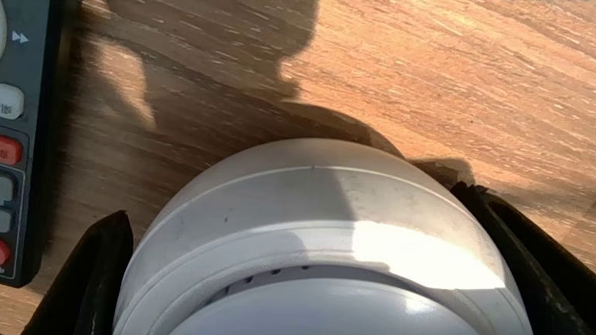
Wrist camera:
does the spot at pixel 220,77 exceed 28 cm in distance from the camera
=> no
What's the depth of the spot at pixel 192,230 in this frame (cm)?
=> 7.2 cm
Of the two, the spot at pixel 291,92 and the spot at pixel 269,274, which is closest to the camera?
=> the spot at pixel 269,274
